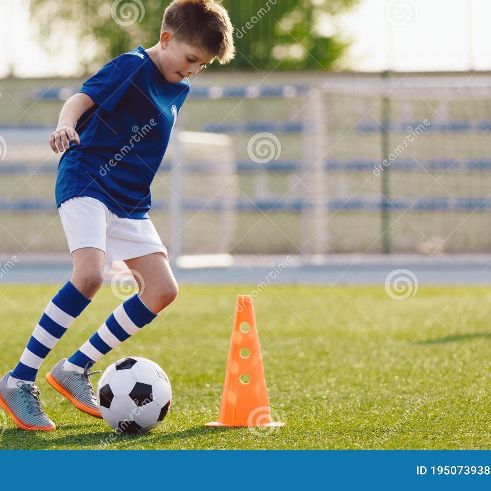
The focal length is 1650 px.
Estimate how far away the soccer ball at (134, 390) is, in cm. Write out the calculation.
Opposite edges: (134, 356), (134, 433)
Real span ~ 28.2 cm
Span in the image = 433 - 356 = 77 px
Depth = focal length * real span / span in the image = 1650 * 28.2 / 77 = 604.3 cm
